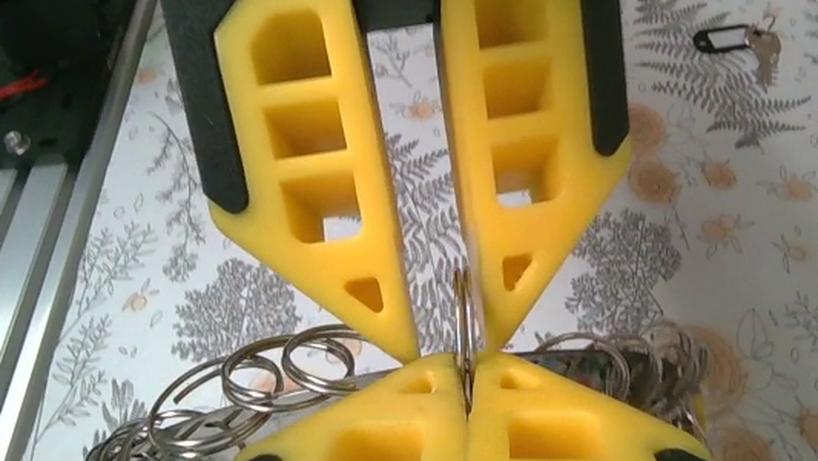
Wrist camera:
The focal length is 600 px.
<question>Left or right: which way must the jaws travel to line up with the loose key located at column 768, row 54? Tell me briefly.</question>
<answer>Right, I think.</answer>
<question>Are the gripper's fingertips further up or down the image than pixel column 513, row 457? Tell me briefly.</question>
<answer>The gripper's fingertips are further up in the image.</answer>
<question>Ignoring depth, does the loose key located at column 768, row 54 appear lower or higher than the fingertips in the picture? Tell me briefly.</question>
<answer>The loose key located at column 768, row 54 is higher in the picture.</answer>
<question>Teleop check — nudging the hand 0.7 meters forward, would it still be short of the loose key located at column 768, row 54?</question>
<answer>nope</answer>
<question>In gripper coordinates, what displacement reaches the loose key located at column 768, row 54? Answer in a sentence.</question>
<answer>It's 0.213 meters right, 0.039 meters down and 0.328 meters forward in the gripper's frame.</answer>
